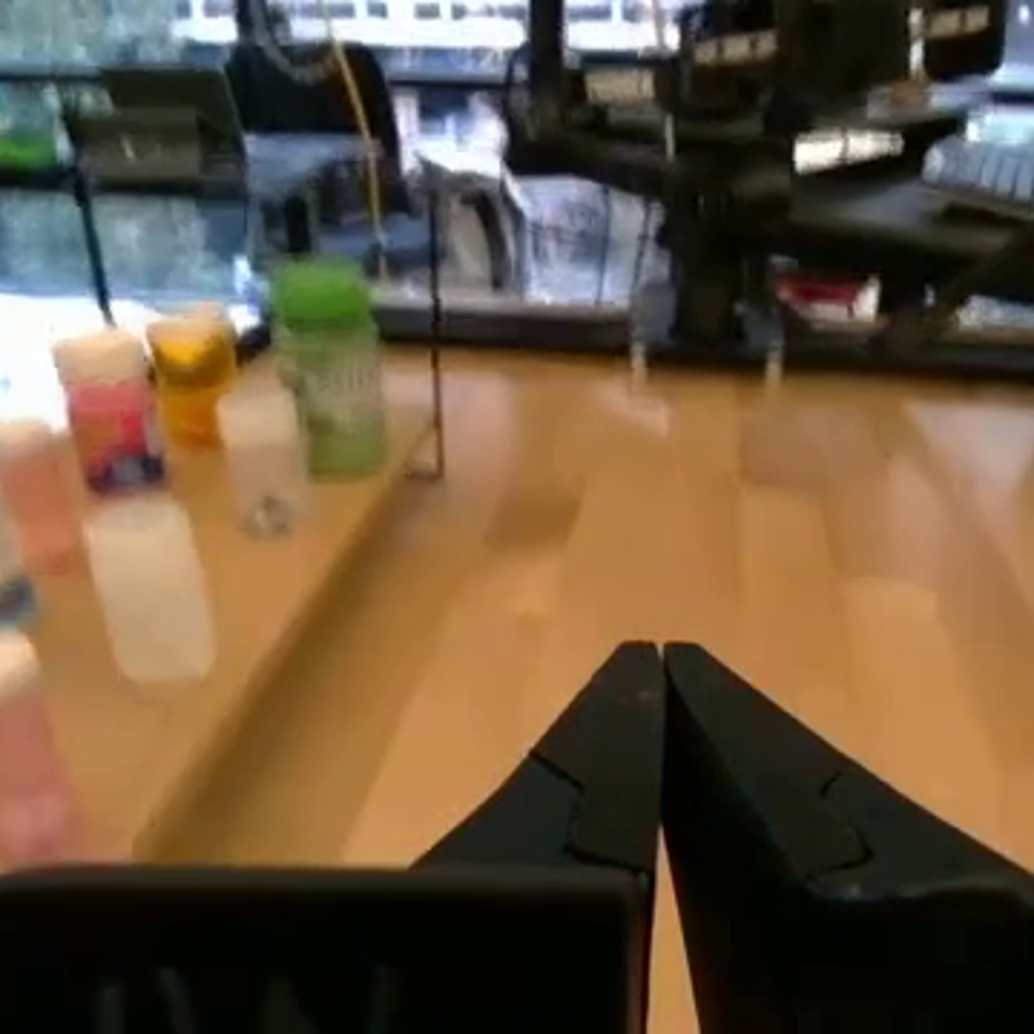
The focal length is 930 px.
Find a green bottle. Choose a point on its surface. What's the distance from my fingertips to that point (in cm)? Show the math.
Where the fingertips would meet: at (662, 689), depth ≈ 11.0 cm
Green bottle: at (328, 360), depth ≈ 45.5 cm
Ahead = object depth − fingertip depth = 45.5 − 11.0 = 34.5 cm
Right of the fingertips ≈ -13.1 cm
Down from the fingertips ≈ -10.0 cm
Total distance = √(ahead² + right² + down²) = √(34.5² + (-13.1)² + (-10.0)²) = 38.2 cm
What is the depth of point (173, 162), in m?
2.136
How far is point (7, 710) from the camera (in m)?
0.246
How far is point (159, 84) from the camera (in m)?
2.090
